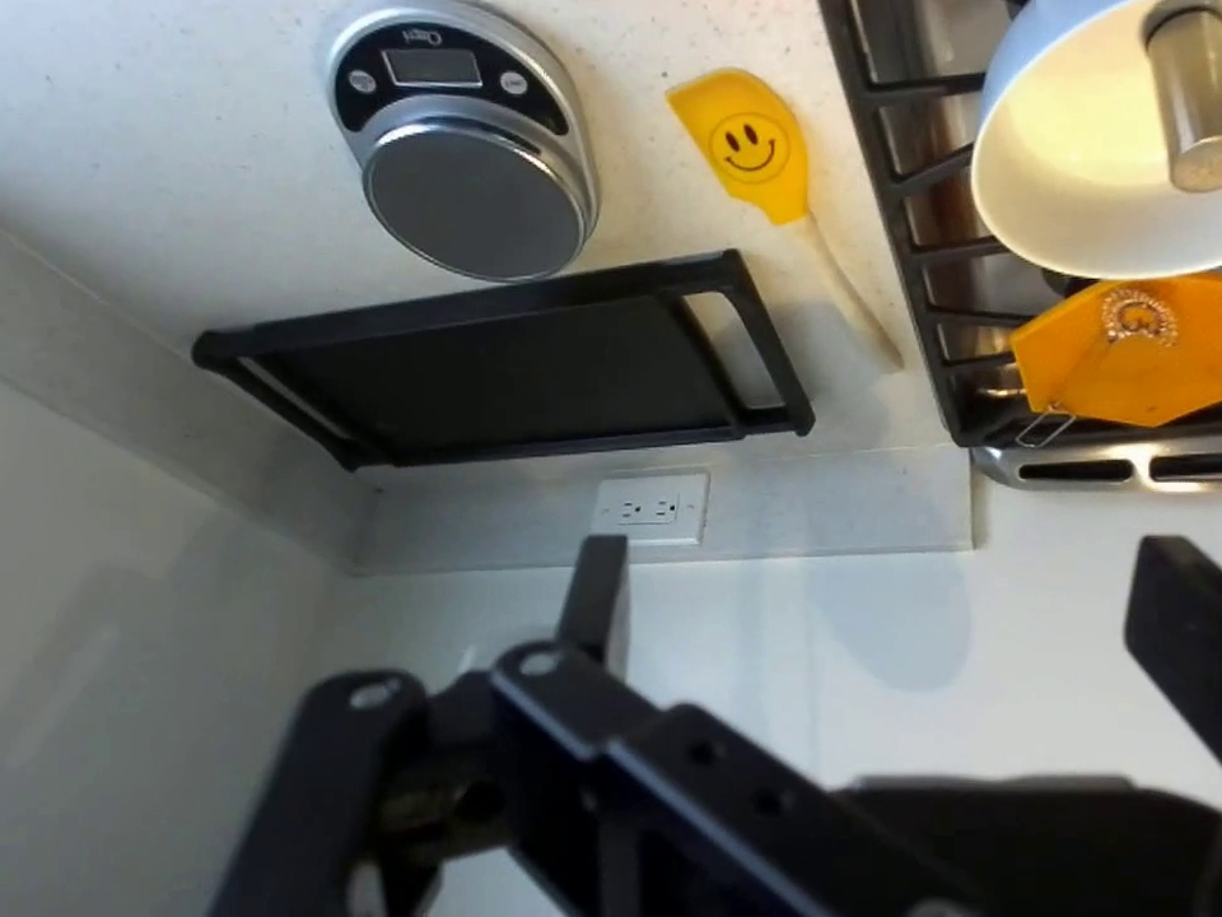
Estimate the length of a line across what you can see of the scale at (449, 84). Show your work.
True size ≈ 12.7 cm
Edge pixels: (360, 167), (579, 111)
Apparent size = √((579 − 360)² + (167 − 111)²) = 226 px
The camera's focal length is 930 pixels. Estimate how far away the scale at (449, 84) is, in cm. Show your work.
Distance from the camera = focal length × true size ÷ apparent size = 930 × 12.7 ÷ 226 = 52.3 cm
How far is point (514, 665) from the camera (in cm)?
11.5
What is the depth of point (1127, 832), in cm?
9.0
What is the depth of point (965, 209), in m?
0.55
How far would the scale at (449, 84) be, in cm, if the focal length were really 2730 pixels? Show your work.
Distance from the camera = focal length × true size ÷ apparent size = 2730 × 12.7 ÷ 226 = 153.4 cm
